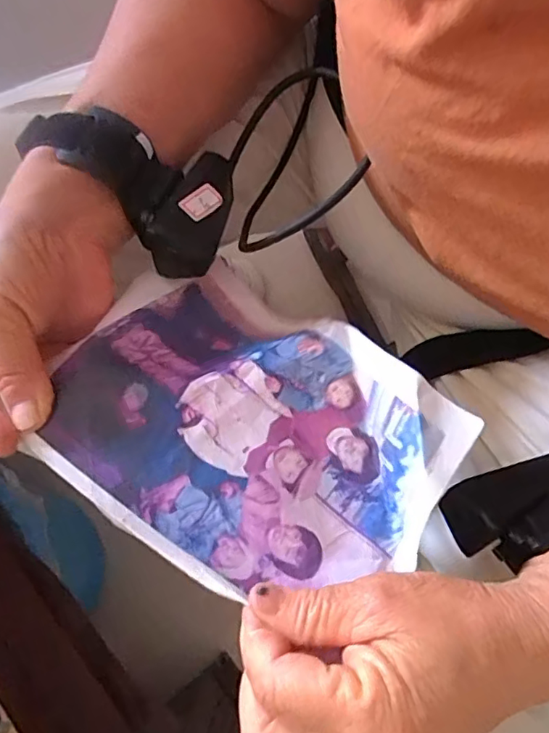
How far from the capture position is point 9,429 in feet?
0.763

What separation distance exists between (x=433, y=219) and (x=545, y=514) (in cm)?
15.0

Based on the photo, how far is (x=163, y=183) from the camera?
285mm

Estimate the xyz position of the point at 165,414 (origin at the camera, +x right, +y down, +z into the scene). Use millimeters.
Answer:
(-49, 22, 249)

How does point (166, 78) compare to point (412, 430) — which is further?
point (166, 78)

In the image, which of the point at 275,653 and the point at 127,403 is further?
the point at 127,403

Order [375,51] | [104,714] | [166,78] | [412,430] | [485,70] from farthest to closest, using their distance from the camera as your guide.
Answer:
[104,714], [166,78], [412,430], [375,51], [485,70]

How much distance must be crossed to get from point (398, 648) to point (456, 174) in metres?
0.182

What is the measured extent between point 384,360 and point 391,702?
0.464 ft

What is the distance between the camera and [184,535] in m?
0.233

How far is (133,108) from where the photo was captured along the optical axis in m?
0.286

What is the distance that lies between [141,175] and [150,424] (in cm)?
12.5

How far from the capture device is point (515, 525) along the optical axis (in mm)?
254

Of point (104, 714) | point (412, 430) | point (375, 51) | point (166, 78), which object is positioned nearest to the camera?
point (375, 51)

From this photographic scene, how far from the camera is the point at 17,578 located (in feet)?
1.248

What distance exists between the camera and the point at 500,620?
19.6cm

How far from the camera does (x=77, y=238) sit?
259 millimetres

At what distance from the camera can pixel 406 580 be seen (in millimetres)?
206

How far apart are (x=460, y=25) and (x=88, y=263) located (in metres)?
0.185

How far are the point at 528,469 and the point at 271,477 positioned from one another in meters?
0.136

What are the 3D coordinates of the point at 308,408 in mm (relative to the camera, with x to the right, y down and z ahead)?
(17, 21, 269)

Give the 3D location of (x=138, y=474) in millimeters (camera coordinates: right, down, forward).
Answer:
(-59, 47, 241)

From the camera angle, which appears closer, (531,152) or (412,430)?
(531,152)
